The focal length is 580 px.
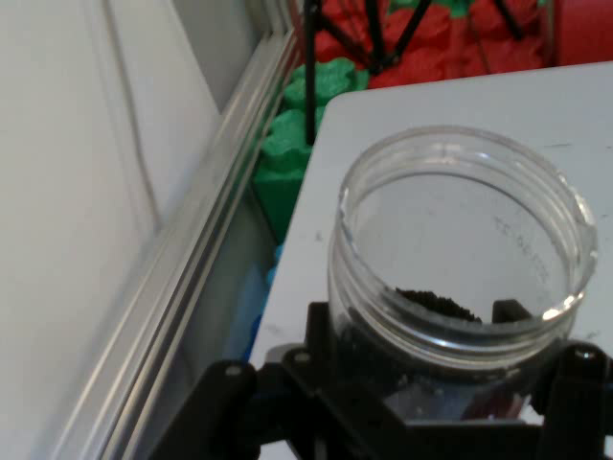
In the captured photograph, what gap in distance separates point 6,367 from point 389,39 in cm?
80.0

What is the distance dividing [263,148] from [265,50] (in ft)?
0.80

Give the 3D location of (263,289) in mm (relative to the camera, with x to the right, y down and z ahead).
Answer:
(-80, 113, 1079)

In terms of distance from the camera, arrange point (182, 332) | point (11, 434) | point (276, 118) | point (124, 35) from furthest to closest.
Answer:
point (276, 118)
point (124, 35)
point (182, 332)
point (11, 434)

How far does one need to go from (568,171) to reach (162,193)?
1.621 feet

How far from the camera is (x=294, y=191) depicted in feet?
2.96

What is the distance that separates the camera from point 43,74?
1.940ft

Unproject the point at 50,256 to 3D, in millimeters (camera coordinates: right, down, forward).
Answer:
(-259, 27, 591)

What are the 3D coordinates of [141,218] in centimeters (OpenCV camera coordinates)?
(-20.9, -1.5, 73.3)

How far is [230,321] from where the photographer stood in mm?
931

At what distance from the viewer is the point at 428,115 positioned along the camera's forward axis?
752 millimetres

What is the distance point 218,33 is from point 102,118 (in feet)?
1.13

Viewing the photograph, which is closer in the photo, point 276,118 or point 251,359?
point 251,359

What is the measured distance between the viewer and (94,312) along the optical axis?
0.65 meters

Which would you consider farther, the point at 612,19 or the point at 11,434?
the point at 612,19

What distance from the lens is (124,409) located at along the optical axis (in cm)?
55.9

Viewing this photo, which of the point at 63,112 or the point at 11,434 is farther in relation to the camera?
the point at 63,112

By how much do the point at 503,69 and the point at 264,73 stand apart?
382 millimetres

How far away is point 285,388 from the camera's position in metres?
0.14

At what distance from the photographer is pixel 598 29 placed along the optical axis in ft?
2.51

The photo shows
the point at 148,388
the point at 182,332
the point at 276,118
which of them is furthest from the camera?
the point at 276,118

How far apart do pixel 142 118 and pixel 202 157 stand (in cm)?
13.7

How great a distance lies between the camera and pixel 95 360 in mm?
602
